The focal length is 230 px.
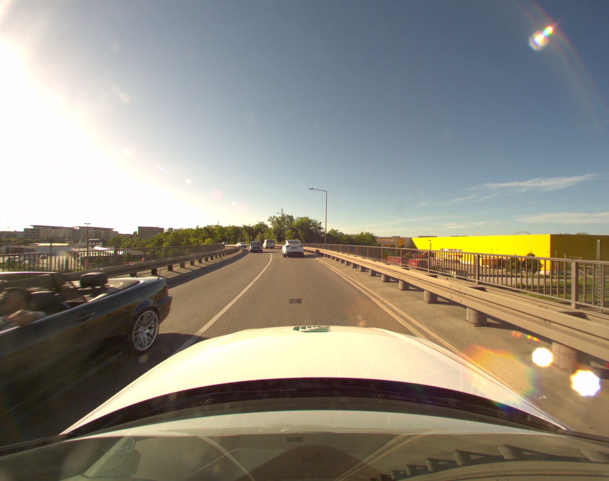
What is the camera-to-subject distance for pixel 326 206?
32.2 metres

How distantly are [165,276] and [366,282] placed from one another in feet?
19.5

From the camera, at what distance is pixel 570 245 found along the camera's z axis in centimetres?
7577

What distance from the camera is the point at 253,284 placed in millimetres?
8054

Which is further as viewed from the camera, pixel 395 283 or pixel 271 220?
pixel 271 220

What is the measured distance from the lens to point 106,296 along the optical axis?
261 centimetres

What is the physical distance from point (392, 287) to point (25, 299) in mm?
7254

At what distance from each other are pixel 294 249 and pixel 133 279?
16882 mm

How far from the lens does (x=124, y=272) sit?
342 cm

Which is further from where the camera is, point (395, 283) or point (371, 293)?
point (395, 283)

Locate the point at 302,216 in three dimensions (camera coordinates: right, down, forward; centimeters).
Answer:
(-186, -733, 7381)

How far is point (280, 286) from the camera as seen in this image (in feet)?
25.1

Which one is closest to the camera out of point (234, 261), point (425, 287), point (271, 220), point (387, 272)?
point (425, 287)

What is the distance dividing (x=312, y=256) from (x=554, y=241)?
97734mm

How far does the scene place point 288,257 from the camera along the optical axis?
67.0 feet

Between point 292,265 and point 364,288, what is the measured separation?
7.43 m

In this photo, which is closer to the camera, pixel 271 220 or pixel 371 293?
pixel 371 293

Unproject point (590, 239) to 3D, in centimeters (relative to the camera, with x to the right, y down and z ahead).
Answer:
(9396, 18, 7612)

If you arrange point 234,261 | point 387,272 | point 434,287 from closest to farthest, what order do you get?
point 434,287 < point 387,272 < point 234,261

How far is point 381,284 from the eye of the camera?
7.09 m

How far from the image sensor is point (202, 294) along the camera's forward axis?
6.66 m

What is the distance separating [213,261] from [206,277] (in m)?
6.91

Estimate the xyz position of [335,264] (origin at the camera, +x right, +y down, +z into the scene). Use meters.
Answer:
(1.60, 1.48, 13.47)
